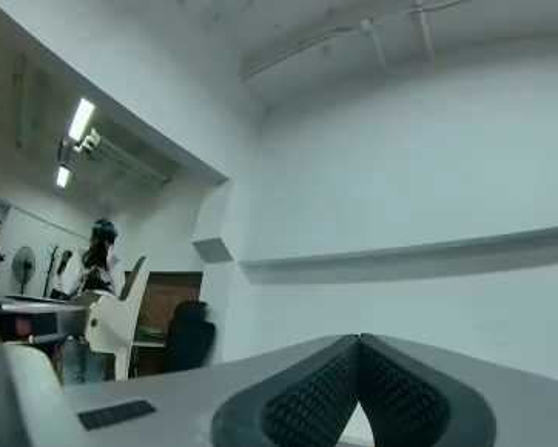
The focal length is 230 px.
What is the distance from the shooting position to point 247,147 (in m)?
2.254

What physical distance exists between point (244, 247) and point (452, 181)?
151.8 cm

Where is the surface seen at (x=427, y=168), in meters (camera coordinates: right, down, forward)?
(0.814, -0.318, 1.092)

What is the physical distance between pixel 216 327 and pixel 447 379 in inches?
74.30

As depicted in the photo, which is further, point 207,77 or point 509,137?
point 207,77

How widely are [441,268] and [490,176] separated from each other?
22.46 inches

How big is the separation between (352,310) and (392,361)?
1.338 metres

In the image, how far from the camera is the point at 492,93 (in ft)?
3.080

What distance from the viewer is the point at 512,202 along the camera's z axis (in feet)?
2.375

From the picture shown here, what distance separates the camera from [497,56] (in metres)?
0.975

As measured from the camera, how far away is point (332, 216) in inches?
55.65

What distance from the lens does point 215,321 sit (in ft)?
5.749

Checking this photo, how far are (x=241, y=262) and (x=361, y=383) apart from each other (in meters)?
1.794

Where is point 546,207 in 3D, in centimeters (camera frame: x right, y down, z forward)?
(119.3, -7.5, 59.7)

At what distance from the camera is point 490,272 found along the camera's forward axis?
820 mm

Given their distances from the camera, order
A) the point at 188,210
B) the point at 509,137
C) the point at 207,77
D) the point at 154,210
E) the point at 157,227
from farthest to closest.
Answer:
the point at 154,210, the point at 157,227, the point at 188,210, the point at 207,77, the point at 509,137

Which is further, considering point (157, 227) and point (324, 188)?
point (157, 227)

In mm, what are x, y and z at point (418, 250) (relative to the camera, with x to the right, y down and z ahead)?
(741, 154, 1091)

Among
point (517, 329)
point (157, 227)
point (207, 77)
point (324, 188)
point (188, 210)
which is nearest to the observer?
point (517, 329)

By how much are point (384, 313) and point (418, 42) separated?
81.54 inches

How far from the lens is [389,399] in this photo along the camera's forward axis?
0.234 ft

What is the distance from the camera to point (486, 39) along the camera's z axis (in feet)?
3.411

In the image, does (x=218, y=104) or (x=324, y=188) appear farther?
(x=218, y=104)
